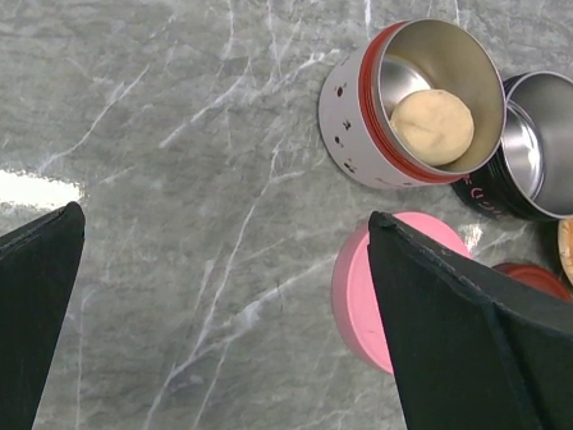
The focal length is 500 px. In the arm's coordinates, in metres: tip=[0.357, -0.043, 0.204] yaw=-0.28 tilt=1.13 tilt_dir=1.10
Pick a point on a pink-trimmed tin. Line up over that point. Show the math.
Pink-trimmed tin: pixel (426, 54)
Where the gripper would land: (126, 244)
Error right in the image ≈ 0.206 m
Error up in the image ≈ 0.146 m
Image right, in the arm's axes = (cos(yaw), sin(yaw)) = (cos(-0.28), sin(-0.28)) = (0.961, -0.276)
Image up, in the arm's axes = (-sin(yaw), cos(yaw)) = (0.276, 0.961)
Move = error right × image right + error up × image up = 0.206 × (0.961, -0.276) + 0.146 × (0.276, 0.961) = (0.238, 0.083) m
Goal = tip + move = (0.357, -0.043) + (0.238, 0.083) = (0.595, 0.040) m
Distance to move = √(0.238² + 0.083²) = 0.252 m
Already lined up (within 0.02 m)? 0.252 ≥ 0.02, so no
